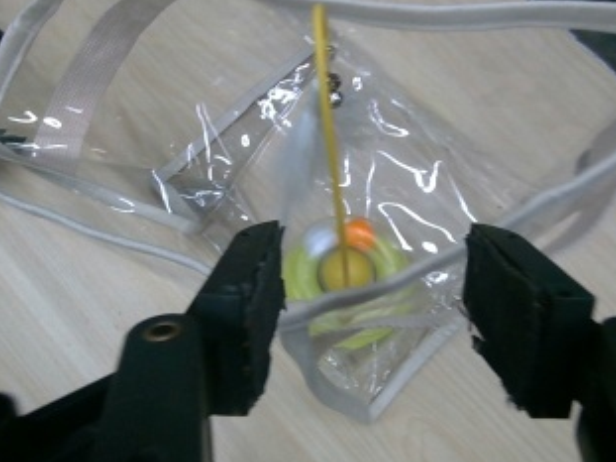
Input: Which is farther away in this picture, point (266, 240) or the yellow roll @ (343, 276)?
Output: yellow roll @ (343, 276)
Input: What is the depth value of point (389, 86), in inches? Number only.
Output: 14.4
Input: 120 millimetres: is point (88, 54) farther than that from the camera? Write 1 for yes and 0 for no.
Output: 1
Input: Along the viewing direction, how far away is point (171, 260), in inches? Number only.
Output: 13.3
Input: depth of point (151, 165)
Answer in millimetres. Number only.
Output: 356
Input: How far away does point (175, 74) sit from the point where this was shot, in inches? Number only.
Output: 14.6
